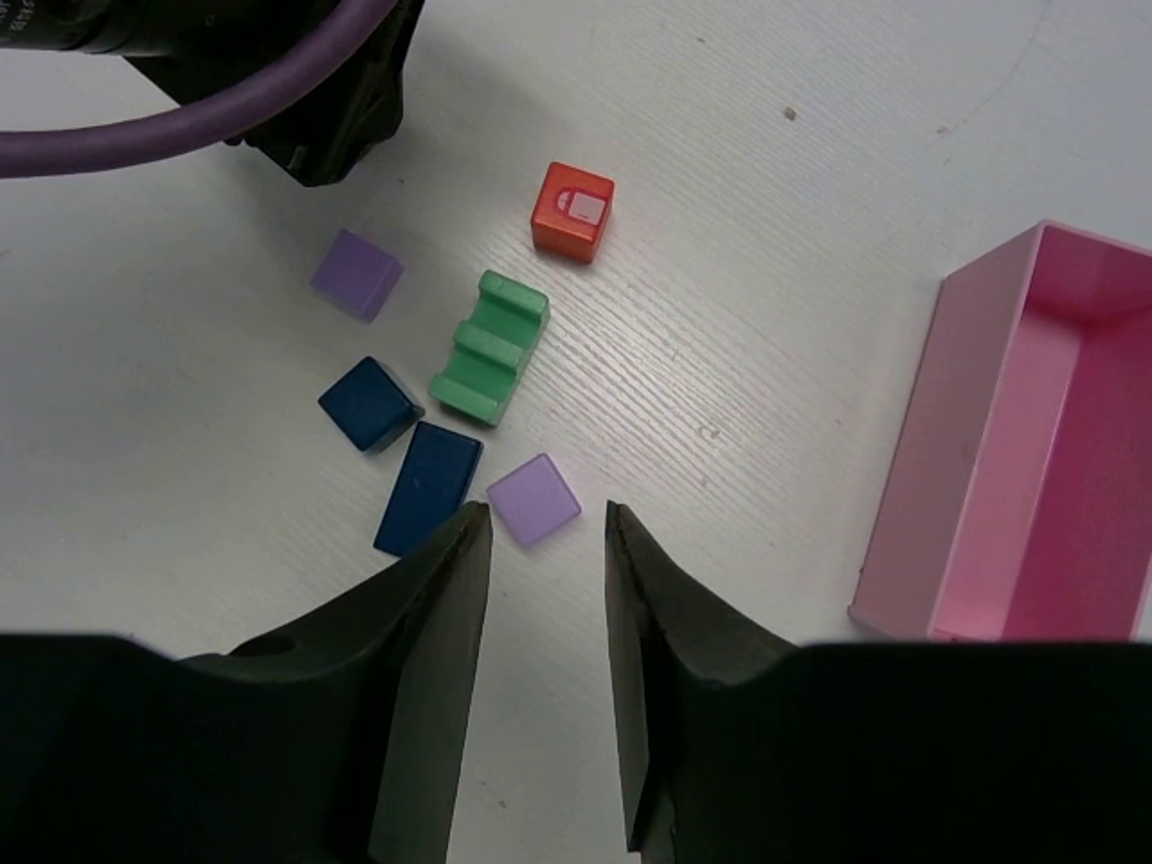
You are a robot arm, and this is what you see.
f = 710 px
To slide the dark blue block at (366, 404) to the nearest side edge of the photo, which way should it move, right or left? left
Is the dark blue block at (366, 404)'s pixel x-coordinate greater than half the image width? no
